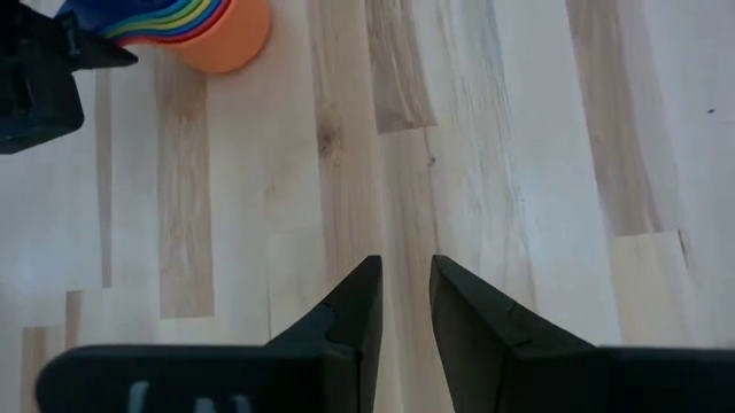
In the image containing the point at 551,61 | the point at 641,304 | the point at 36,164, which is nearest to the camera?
the point at 641,304

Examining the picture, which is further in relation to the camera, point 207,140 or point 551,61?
point 207,140

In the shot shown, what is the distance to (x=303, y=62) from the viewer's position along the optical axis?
274 mm

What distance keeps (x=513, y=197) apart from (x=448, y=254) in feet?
0.176

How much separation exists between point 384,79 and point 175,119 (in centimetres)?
16.9

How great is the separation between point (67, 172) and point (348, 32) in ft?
0.851

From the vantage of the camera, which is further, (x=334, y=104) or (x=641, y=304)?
(x=334, y=104)

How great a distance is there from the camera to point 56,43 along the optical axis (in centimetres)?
18.8

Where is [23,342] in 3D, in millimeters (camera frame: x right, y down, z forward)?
(-280, 105, 295)

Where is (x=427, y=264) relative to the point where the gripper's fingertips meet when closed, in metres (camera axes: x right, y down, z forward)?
(0.023, 0.016, 0.130)

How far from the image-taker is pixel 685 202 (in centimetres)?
21.2

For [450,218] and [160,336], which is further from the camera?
[160,336]

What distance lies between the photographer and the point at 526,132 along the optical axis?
0.235 m

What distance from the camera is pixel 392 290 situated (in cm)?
24.2

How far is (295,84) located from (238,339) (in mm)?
188

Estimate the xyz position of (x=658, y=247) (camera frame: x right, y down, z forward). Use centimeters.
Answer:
(16.3, 2.1, 21.2)

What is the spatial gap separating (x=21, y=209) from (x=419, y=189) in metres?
0.335

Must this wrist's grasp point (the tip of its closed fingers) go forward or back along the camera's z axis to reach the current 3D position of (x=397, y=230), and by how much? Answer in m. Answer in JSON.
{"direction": "forward", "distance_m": 0.137}

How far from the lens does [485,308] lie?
7.3 centimetres

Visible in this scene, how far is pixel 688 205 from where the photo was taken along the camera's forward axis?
211 mm

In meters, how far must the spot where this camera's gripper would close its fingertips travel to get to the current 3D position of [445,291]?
0.018

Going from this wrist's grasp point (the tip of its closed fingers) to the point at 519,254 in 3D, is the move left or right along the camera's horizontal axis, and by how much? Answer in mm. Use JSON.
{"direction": "right", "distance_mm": 78}

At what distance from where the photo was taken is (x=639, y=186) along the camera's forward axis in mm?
218

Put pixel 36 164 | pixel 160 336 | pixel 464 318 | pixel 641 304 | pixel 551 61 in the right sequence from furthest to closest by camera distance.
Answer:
pixel 36 164
pixel 160 336
pixel 551 61
pixel 641 304
pixel 464 318

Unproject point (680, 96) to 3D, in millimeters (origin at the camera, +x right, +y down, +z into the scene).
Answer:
(181, -67, 218)

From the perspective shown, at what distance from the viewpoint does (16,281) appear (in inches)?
11.95

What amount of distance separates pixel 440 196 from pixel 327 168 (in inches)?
3.16
